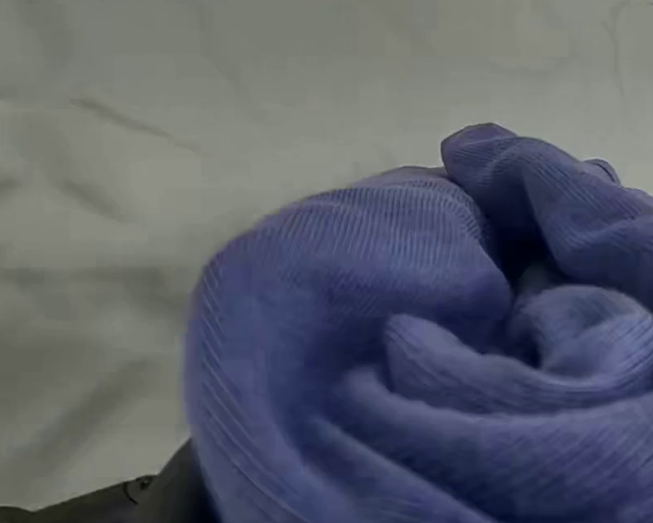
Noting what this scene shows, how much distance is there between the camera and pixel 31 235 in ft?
0.364

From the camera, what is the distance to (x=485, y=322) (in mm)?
79

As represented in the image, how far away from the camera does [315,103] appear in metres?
0.155

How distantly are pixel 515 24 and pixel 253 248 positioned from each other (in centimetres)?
22.5

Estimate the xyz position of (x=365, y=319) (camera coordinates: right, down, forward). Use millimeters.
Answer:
(6, 9, 73)

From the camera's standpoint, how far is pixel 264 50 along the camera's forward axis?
0.487ft

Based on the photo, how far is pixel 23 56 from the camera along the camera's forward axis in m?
0.112

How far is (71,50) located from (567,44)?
10.79 inches

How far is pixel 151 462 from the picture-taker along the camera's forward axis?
0.388 feet

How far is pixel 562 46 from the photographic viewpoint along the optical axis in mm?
240

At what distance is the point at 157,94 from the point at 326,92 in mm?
60

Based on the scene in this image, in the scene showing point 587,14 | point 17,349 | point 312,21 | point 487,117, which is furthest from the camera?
point 587,14

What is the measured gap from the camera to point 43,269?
4.40 inches

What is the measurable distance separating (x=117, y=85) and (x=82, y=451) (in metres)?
0.102

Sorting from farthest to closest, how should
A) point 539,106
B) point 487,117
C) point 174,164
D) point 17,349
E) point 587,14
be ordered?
point 587,14 → point 539,106 → point 487,117 → point 174,164 → point 17,349

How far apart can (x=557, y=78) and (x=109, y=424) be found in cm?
26.7

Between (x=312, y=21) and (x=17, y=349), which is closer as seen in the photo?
(x=17, y=349)

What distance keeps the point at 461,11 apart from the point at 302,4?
92 millimetres

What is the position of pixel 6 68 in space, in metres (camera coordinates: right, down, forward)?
(-0.096, -0.049, 0.109)

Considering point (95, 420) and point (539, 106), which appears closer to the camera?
point (95, 420)

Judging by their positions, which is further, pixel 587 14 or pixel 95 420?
pixel 587 14

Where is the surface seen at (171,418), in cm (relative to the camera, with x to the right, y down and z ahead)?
(-4.3, 4.4, 12.3)

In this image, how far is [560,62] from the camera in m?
0.235
